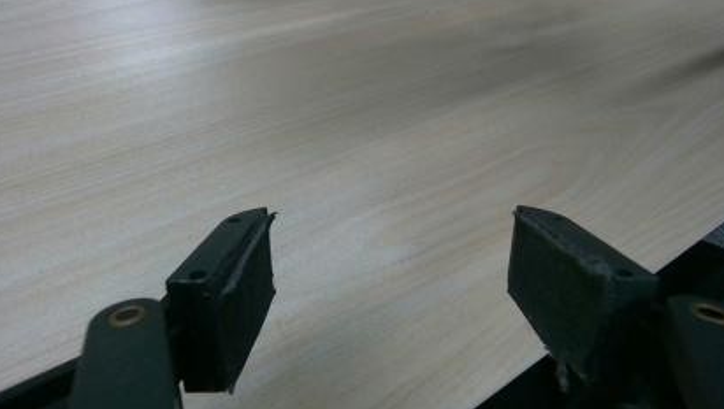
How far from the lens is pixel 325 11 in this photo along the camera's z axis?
23.0 centimetres

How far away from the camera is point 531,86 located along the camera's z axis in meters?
0.221

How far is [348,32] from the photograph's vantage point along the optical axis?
0.222 metres

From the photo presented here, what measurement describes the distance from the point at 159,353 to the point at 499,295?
127mm

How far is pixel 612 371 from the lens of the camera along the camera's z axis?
68 millimetres

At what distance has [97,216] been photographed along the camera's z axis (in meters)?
0.143

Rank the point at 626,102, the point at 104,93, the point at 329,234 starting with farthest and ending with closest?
1. the point at 626,102
2. the point at 104,93
3. the point at 329,234

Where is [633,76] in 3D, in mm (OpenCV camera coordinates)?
(174, -82, 241)

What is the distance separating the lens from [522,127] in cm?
20.2

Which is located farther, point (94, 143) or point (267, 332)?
point (94, 143)

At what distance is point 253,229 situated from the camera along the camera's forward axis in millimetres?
85

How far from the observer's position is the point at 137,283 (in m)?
0.133

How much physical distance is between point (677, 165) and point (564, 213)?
85 mm

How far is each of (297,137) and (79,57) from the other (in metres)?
0.115

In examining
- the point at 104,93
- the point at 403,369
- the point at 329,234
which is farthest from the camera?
the point at 104,93

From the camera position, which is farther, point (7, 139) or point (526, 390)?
point (7, 139)

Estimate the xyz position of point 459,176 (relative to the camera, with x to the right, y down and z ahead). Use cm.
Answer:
(4.6, -1.3, 17.8)

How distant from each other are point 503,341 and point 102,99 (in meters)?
0.200

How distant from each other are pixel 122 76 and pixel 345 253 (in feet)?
0.454

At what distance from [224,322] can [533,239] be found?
67 mm

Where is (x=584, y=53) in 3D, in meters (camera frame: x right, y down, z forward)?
(0.145, -0.099, 0.246)

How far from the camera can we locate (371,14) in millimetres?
235

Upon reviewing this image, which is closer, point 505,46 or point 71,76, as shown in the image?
point 71,76
